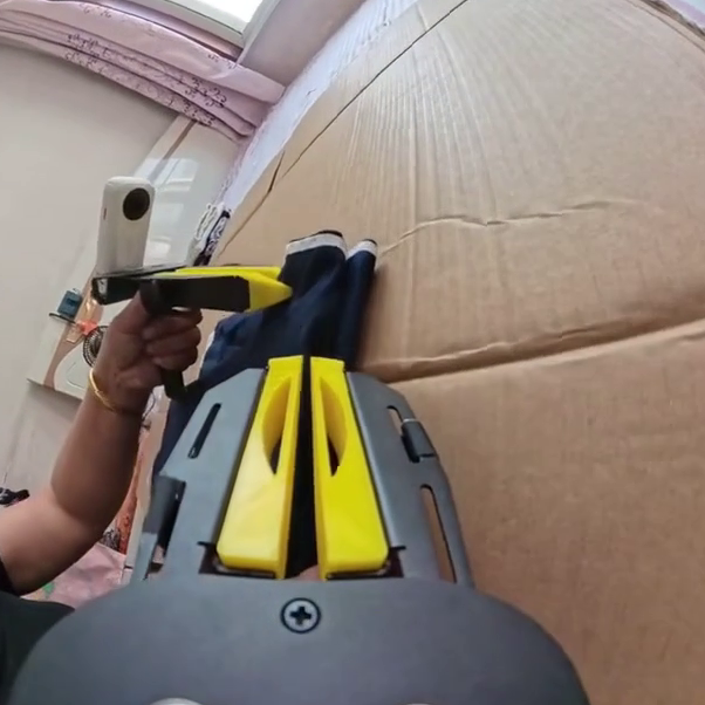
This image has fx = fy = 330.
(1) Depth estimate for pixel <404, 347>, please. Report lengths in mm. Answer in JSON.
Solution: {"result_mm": 205}
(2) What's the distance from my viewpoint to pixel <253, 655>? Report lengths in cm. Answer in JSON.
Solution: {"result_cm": 3}
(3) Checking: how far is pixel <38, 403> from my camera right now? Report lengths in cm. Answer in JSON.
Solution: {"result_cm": 123}
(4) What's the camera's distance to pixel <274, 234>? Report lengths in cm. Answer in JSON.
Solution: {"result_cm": 54}
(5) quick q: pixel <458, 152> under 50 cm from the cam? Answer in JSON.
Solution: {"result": true}
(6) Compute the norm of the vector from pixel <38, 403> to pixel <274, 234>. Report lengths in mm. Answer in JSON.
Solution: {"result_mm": 1754}
